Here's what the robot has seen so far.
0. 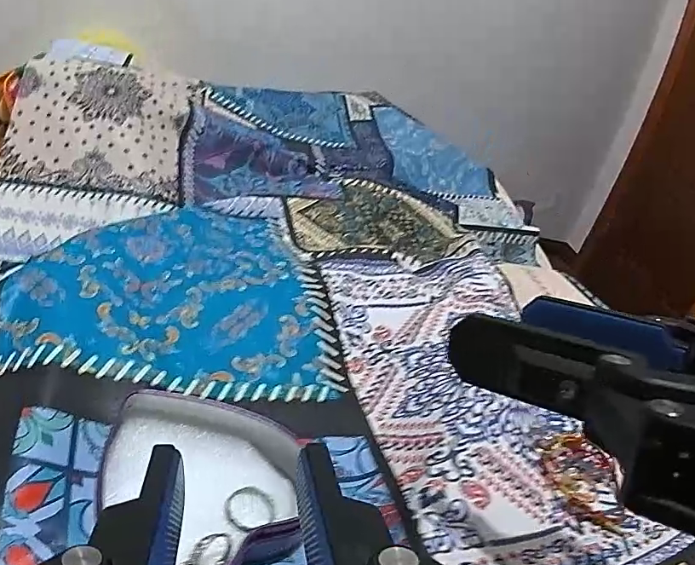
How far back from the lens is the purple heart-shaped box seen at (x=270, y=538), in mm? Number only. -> 196
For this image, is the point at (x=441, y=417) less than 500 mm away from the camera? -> Yes.
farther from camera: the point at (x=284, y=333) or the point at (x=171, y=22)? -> point at (x=171, y=22)
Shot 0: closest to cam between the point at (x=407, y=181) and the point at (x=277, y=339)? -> point at (x=277, y=339)
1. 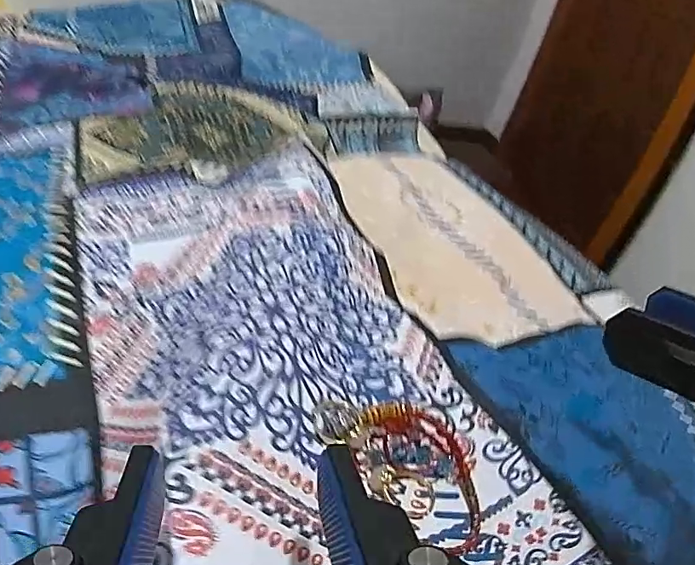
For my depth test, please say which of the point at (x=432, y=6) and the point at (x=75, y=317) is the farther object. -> point at (x=432, y=6)
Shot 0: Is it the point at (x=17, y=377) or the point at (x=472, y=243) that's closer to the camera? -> point at (x=17, y=377)
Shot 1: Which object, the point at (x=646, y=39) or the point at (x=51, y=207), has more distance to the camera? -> point at (x=646, y=39)
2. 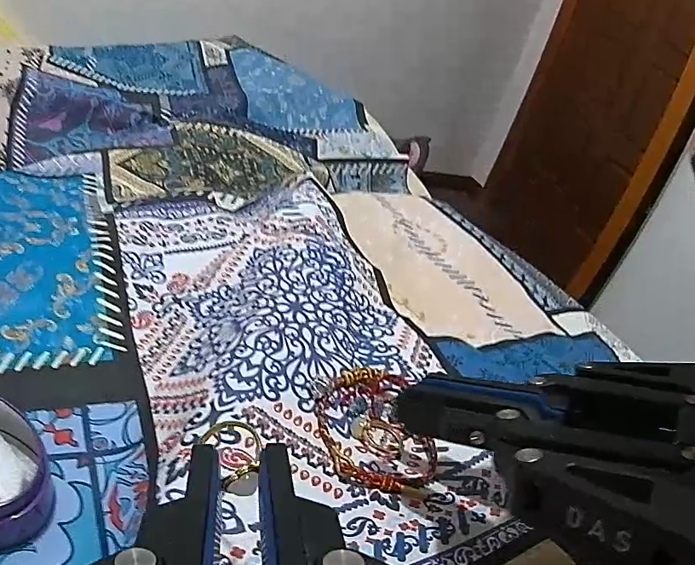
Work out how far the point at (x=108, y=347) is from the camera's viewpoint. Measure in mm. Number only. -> 263
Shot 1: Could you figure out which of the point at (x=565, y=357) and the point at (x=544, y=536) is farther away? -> point at (x=565, y=357)
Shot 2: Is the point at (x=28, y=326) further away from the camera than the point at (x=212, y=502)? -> Yes.
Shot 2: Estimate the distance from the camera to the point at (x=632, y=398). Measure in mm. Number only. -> 163
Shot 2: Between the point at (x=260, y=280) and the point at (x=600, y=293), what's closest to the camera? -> point at (x=260, y=280)
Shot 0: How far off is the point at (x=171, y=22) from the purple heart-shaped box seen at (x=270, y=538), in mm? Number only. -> 1437
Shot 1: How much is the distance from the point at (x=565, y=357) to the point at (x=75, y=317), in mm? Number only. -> 269
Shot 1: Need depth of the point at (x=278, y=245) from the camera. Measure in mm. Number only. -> 253
